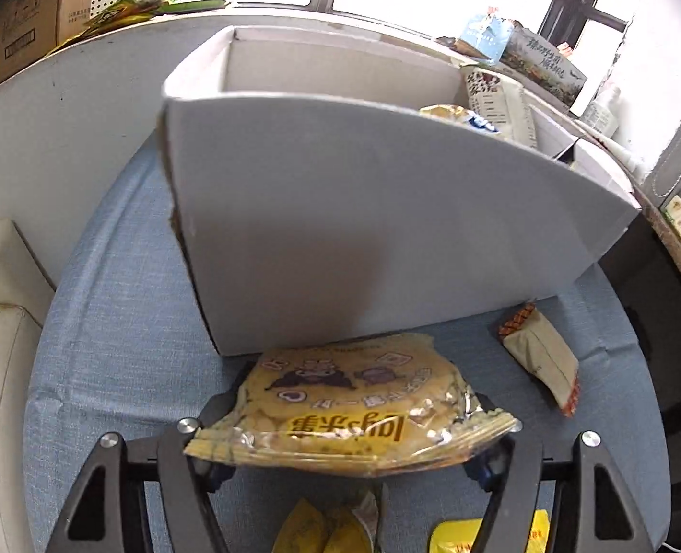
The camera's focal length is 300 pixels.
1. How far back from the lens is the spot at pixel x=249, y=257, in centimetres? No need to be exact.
8 centimetres
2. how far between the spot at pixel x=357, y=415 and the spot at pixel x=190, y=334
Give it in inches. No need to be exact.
4 inches
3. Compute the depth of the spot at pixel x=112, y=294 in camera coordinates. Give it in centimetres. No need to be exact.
14 centimetres
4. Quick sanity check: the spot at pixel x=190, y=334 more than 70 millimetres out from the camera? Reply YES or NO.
YES
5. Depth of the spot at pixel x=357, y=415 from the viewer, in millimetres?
69 millimetres
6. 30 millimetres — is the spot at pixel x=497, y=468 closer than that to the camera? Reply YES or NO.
NO
